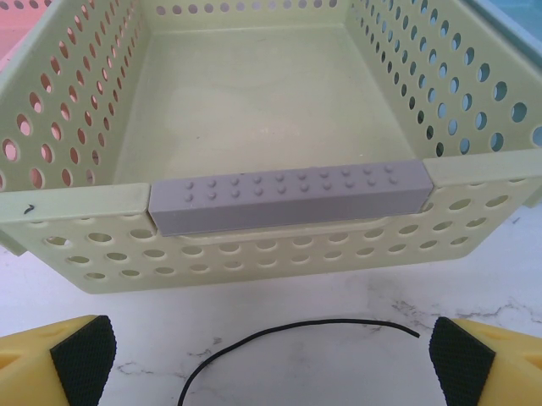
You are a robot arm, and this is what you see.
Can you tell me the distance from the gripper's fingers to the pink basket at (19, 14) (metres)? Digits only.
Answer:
0.403
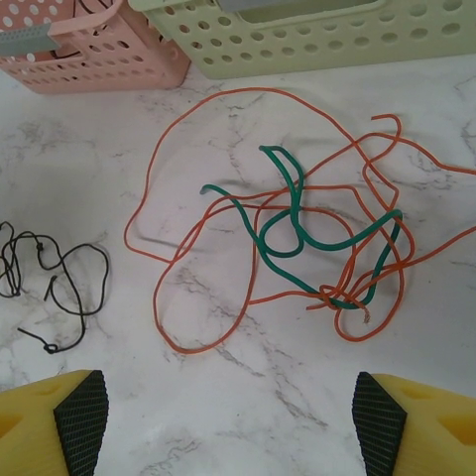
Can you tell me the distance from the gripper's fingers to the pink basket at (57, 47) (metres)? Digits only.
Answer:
0.279
